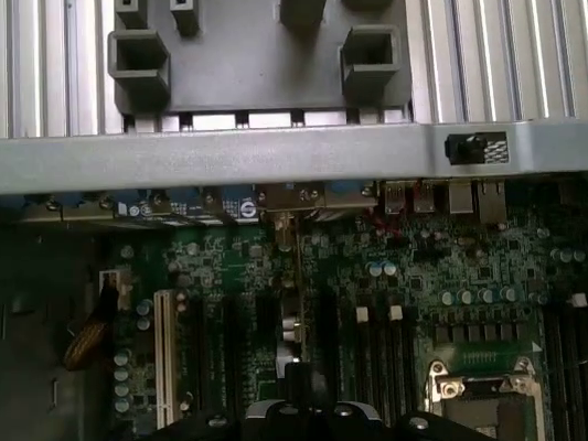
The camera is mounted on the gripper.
**Question:** At which pixel can you see the case wall, and how far away, in mm?
**Answer:** column 255, row 151, 128 mm

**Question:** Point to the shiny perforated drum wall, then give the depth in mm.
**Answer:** No shiny perforated drum wall visible

**Question:** What's nearer the camera in this picture, the surface at column 461, row 394 or the surface at column 423, row 434?
**Answer:** The surface at column 423, row 434

